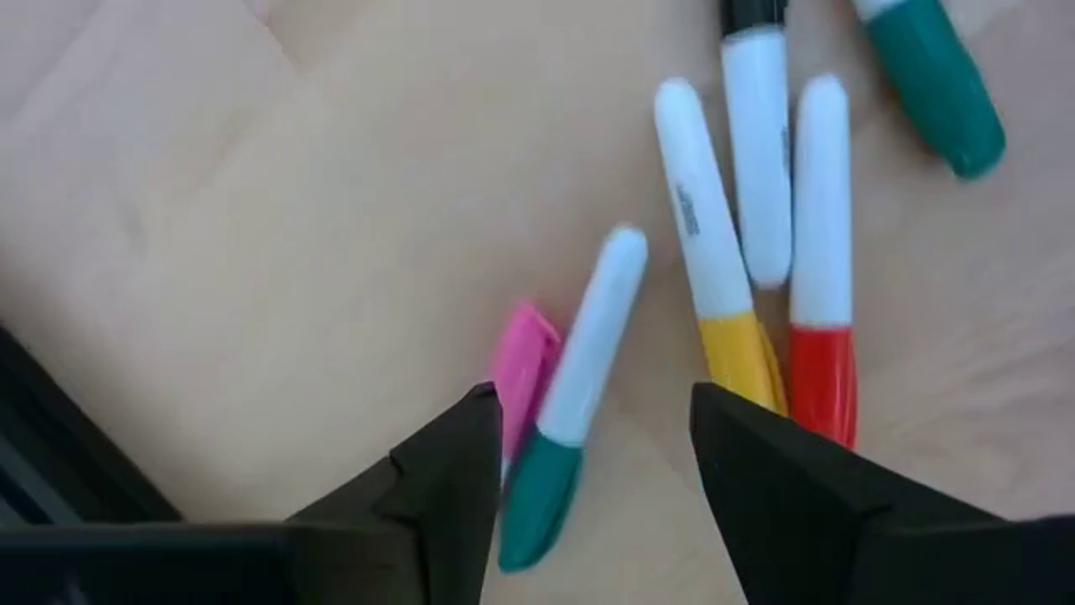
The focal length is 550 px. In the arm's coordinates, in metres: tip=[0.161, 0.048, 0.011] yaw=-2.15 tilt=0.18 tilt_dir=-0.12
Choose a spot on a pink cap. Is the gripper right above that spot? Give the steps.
Pink cap: pixel (528, 347)
Going straight down, the gripper lands at: (591, 376)
Offset right in the picture: about -0.015 m
Offset up in the picture: about 0.007 m
Picture right, in the arm's axes = (cos(yaw), sin(yaw)) = (cos(-2.15), sin(-2.15)) = (-0.547, -0.837)
Picture up, in the arm's axes = (-sin(yaw), cos(yaw)) = (0.837, -0.547)
Move = offset right * picture right + offset up * picture up = -0.015 * (-0.547, -0.837) + 0.007 * (0.837, -0.547) = (0.014, 0.009) m
Target = tip + move = (0.161, 0.048) + (0.014, 0.009) = (0.175, 0.057) m
Length of the move = sqrt(0.014^2 + 0.009^2) = 0.017 m
Lined up (within 0.02 m)? 0.017 < 0.02, so yes
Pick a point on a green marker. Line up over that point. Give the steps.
Green marker: pixel (928, 61)
Going straight down, the gripper lands at: (591, 376)
Offset right in the picture: about 0.068 m
Offset up in the picture: about 0.068 m
Picture right, in the arm's axes = (cos(yaw), sin(yaw)) = (cos(-2.15), sin(-2.15)) = (-0.547, -0.837)
Picture up, in the arm's axes = (-sin(yaw), cos(yaw)) = (0.837, -0.547)
Move = offset right * picture right + offset up * picture up = 0.068 * (-0.547, -0.837) + 0.068 * (0.837, -0.547) = (0.020, -0.094) m
Target = tip + move = (0.161, 0.048) + (0.020, -0.094) = (0.181, -0.046) m
Length of the move = sqrt(0.020^2 + (-0.094)^2) = 0.096 m
Already lined up (within 0.02 m)? 0.096 >= 0.02, so no
